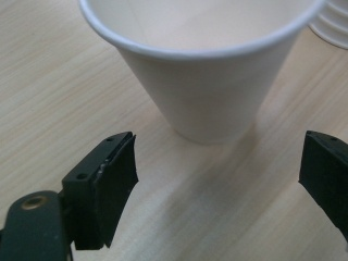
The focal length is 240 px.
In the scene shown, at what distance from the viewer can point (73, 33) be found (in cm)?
22.3

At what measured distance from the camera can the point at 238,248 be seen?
124 millimetres

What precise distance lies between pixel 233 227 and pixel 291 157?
5.6 cm

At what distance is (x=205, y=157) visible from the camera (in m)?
0.150

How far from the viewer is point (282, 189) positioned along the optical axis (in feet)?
0.437

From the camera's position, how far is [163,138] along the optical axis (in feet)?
0.529

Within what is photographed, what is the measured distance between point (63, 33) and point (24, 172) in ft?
0.429

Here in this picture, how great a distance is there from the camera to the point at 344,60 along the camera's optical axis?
164 mm

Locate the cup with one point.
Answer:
(205, 65)

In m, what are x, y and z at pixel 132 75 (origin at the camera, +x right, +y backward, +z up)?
(-0.032, -0.190, 0.043)

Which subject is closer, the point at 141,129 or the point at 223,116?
the point at 223,116

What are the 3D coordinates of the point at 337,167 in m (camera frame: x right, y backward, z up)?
(0.051, -0.069, -0.011)

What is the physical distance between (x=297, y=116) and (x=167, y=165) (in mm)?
93

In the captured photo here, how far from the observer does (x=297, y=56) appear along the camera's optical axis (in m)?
0.173

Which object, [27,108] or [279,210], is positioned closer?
[279,210]

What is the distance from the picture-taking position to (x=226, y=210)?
0.440 feet

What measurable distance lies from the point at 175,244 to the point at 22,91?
16.9cm
